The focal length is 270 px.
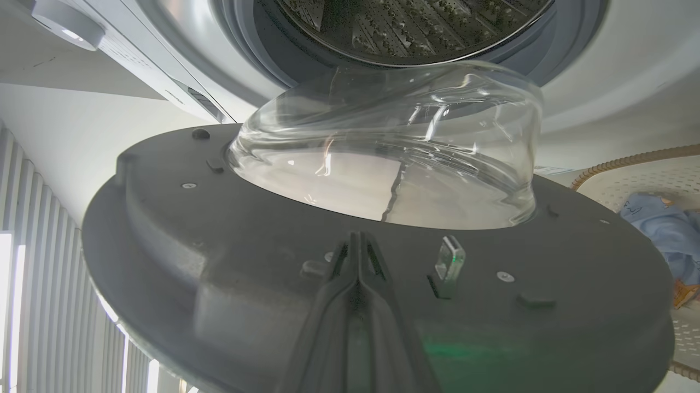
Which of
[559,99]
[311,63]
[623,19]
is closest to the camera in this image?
[623,19]

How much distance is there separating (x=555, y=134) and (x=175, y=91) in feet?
1.79

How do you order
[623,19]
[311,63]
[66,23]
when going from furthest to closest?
[311,63], [66,23], [623,19]

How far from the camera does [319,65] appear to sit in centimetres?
37.2

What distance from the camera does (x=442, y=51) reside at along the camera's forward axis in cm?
40.4

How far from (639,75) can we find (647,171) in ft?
0.64

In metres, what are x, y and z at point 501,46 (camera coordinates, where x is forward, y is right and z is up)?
(0.333, 0.192, 0.188)

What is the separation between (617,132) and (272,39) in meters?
0.42

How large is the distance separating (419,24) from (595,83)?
28.4cm

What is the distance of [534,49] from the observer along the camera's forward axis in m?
0.26

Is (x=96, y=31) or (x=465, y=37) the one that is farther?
(x=465, y=37)

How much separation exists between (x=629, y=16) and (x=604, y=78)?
3.61 inches

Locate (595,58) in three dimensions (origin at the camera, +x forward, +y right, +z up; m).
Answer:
(0.210, 0.201, 0.112)

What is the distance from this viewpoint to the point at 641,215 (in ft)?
1.19

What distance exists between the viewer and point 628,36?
7.02 inches

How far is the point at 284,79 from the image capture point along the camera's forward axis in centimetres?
32.5

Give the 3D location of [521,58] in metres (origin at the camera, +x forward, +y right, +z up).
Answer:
(0.283, 0.185, 0.147)

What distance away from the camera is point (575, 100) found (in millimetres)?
282

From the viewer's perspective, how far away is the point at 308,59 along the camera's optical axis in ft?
1.18

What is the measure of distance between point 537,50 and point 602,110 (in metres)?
0.11

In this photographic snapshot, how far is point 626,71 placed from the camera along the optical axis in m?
0.22

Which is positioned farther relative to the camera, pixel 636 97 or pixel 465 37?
pixel 465 37

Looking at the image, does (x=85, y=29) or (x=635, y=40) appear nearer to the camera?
(x=635, y=40)
